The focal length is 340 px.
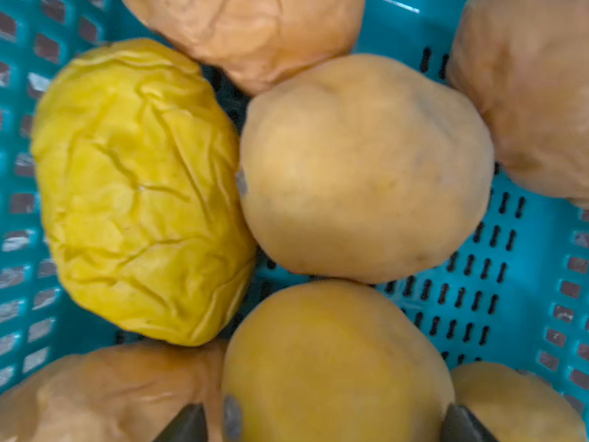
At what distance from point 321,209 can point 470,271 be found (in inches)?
4.11

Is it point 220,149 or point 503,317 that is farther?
point 503,317

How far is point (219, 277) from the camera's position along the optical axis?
10.1cm

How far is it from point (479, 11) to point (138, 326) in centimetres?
13.9

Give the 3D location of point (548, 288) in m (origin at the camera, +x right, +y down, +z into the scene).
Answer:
(0.119, 0.029, 0.150)

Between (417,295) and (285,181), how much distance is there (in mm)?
98

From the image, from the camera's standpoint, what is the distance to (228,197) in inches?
3.90

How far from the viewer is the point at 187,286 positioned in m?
0.097

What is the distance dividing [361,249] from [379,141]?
0.027 m

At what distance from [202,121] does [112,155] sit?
2.3 centimetres

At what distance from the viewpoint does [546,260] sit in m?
0.153

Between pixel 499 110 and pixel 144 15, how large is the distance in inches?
4.28

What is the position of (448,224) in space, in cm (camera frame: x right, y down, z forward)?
(4.4, 0.1, 9.3)

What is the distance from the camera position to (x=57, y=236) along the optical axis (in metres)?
0.096

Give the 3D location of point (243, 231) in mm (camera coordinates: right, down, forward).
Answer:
(-15, 3, 104)

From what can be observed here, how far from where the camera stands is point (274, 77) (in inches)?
3.96

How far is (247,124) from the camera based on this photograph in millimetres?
94

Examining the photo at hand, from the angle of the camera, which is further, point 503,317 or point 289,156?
point 503,317

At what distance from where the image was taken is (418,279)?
152mm

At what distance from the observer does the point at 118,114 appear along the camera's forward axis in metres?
0.088
